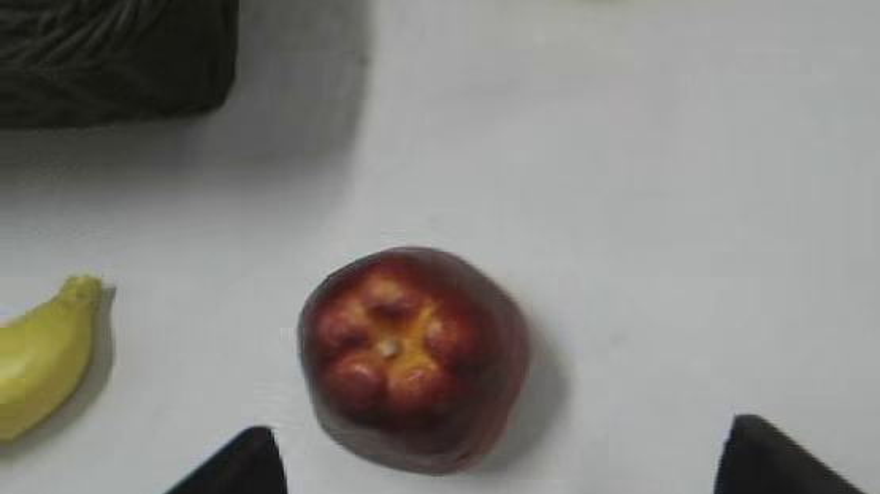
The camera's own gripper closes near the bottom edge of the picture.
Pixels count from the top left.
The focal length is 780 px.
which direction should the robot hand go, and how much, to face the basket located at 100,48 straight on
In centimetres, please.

Needs 10.5 centimeters to the left and 5.4 centimeters up to point at the basket located at 100,48.

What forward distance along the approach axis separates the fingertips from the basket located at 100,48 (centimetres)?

12.5 centimeters or so.

